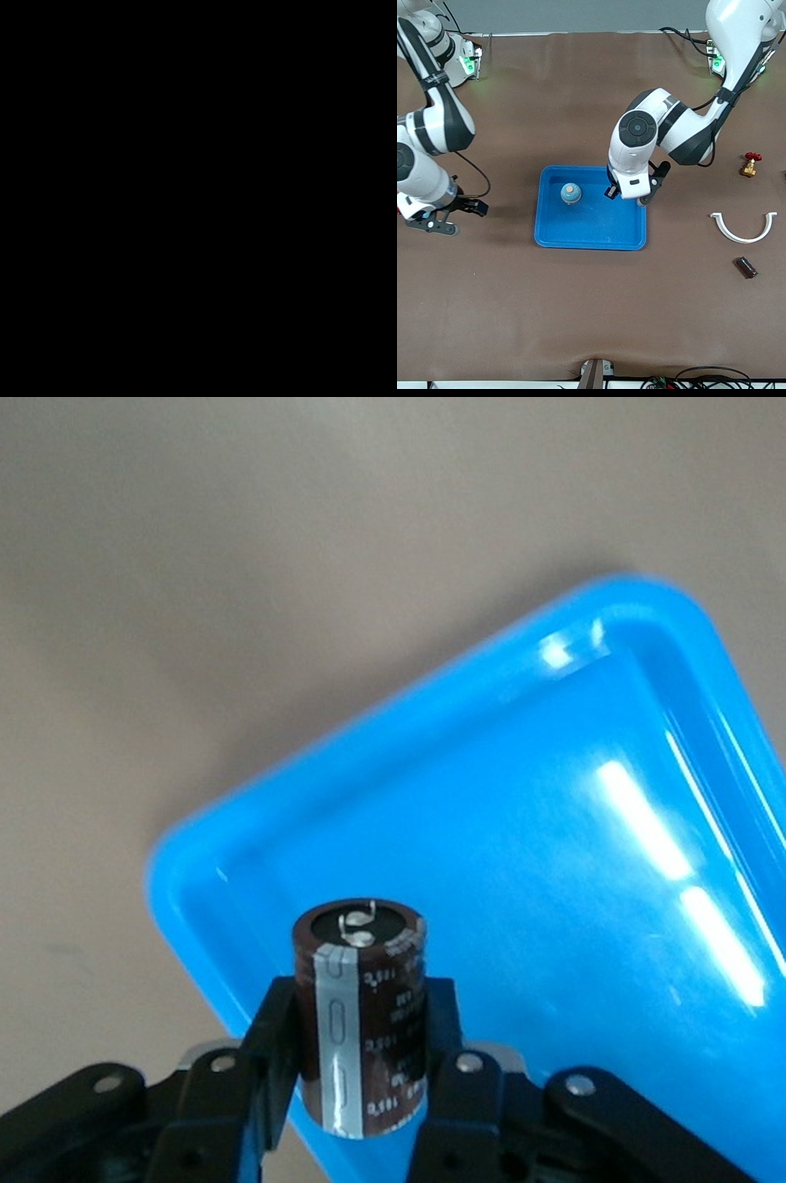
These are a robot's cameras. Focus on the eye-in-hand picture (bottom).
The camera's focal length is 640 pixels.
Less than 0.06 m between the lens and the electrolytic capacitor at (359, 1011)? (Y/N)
N.
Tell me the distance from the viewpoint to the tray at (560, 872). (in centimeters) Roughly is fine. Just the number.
29
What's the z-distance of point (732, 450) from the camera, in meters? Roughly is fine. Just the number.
0.25
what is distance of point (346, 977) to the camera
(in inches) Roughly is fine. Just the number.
5
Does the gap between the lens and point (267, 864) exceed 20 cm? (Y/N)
Y.
